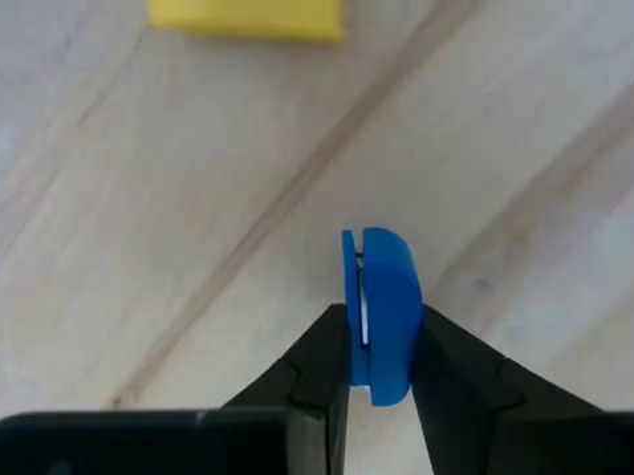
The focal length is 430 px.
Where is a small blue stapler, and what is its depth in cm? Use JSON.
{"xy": [385, 299], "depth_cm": 9.5}
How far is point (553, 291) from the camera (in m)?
0.122
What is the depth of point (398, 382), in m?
0.097
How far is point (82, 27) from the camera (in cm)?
10.0
